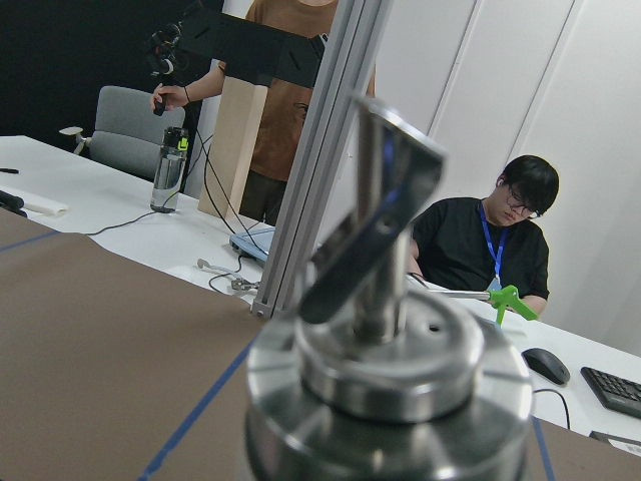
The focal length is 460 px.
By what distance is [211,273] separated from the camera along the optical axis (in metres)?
1.014

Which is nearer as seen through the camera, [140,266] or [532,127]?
[140,266]

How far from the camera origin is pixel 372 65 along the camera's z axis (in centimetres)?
57.4

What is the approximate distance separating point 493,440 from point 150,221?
3.828 ft

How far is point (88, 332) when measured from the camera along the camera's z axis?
1.822ft

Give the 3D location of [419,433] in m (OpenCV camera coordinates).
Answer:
(0.029, 0.057, 0.136)

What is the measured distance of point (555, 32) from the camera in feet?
7.107

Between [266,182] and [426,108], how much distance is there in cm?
112.2

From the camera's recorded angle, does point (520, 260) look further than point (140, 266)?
Yes

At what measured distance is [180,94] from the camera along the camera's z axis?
1508 millimetres

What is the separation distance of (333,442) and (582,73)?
2.527 m

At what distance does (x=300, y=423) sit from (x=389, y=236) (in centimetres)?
6.3

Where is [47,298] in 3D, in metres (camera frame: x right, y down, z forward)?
(-0.353, 0.076, 0.596)

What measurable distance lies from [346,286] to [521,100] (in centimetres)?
243.2

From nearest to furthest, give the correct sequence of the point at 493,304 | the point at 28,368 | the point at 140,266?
1. the point at 28,368
2. the point at 140,266
3. the point at 493,304

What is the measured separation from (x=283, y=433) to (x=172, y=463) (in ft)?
1.102

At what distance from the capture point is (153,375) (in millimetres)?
518

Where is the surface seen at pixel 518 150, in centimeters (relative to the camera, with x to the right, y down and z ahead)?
(98.4, -44.2, 232.0)

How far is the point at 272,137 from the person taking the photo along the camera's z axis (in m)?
1.629

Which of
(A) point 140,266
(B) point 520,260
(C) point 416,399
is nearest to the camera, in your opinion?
(C) point 416,399

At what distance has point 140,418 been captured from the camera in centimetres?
45.7

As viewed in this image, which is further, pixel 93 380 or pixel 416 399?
pixel 93 380

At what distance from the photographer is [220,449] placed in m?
0.449
